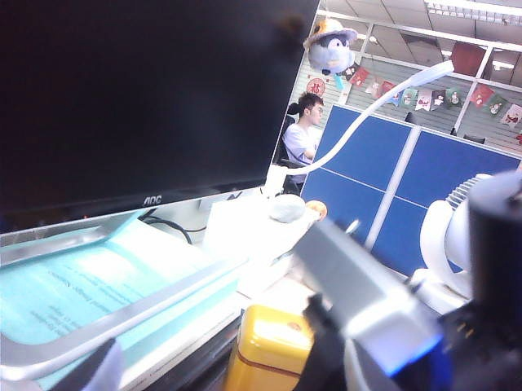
Operator: Relative to where the hand is now, is the monitor bezel at column 152, row 200 left or right?
Robot: left
Operator: tcp to the monitor bezel at column 152, row 200 along the approach axis, how far
Give it in centimetres.
Robot: approx. 23.6 cm
